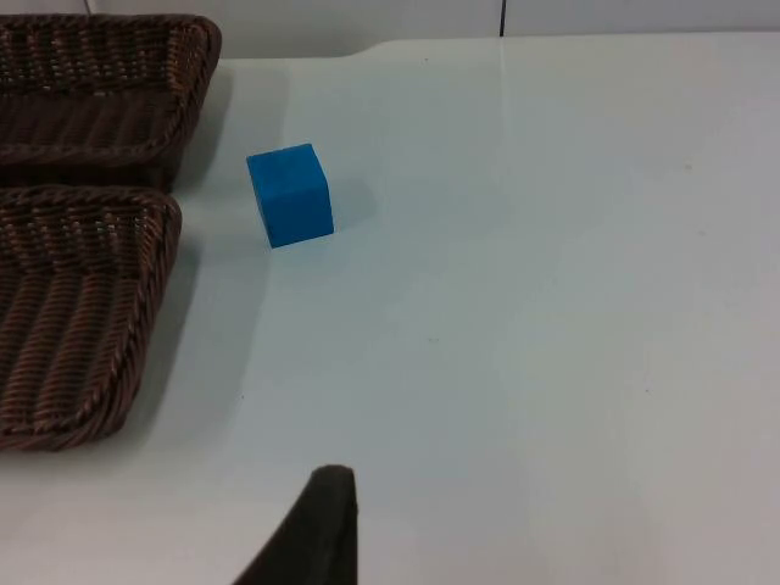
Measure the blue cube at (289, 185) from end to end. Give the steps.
Real size ≈ 6.6 cm
Edges: (281, 151), (303, 239)
Size in pixels = sqrt((303 - 281)^2 + (239 - 151)^2) = 91 px
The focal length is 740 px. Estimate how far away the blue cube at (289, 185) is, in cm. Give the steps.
Distance from the camera = focal length * real size / size in pixels = 740 * 6.6 / 91 = 53.7 cm
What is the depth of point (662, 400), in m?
0.451
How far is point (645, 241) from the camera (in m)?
0.538
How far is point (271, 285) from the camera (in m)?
0.525
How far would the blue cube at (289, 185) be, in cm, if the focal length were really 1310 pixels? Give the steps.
Distance from the camera = focal length * real size / size in pixels = 1310 * 6.6 / 91 = 95.0 cm
